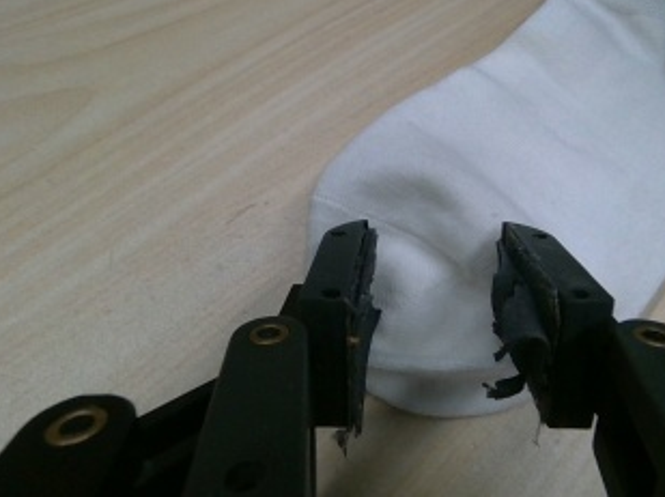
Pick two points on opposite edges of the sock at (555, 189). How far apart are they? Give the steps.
Physical size: about 8.3 cm
Edges: (464, 70), (645, 308)
Size in the image = sqrt((645 - 464)^2 + (308 - 70)^2) = 299 px
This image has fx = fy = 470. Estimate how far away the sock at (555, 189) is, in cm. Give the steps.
Distance from the camera = focal length * physical size / size in the image = 470 * 8.3 / 299 = 13.0 cm
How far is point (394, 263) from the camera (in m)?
0.10
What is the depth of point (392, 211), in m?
0.11
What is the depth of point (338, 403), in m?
0.07
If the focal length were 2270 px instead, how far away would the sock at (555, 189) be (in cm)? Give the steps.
Distance from the camera = focal length * physical size / size in the image = 2270 * 8.3 / 299 = 63.0 cm
